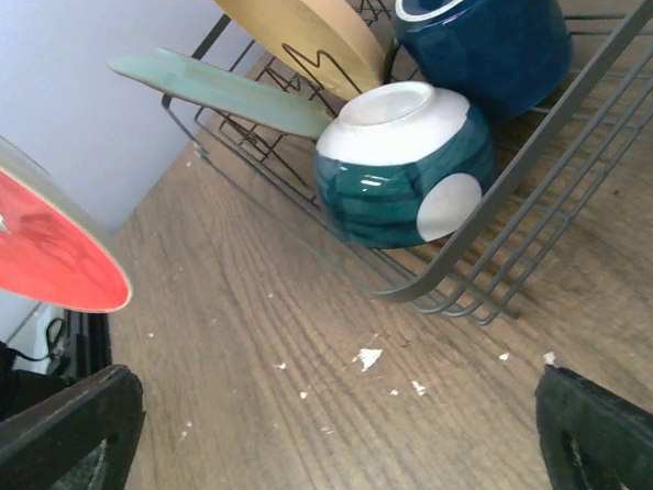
Question: So how far away from us is point <110, 95> in this picture?
Answer: ~25.2 in

Question: Camera distance of point <21, 245>?
Answer: ~9.8 in

Question: Is point <461, 58> or point <406, 63> the nearer one?
Answer: point <461, 58>

Question: How far does the camera sit from point <76, 303>?
Answer: ~10.5 in

Question: Which is closer: point <312, 252>, point <100, 305>?
Answer: point <100, 305>

Question: How much distance lies between point <312, 252> and point <76, 303>, point to point?
Answer: ~7.0 in

Question: Point <406, 63> and point <21, 245>: distance?
Answer: ~13.5 in

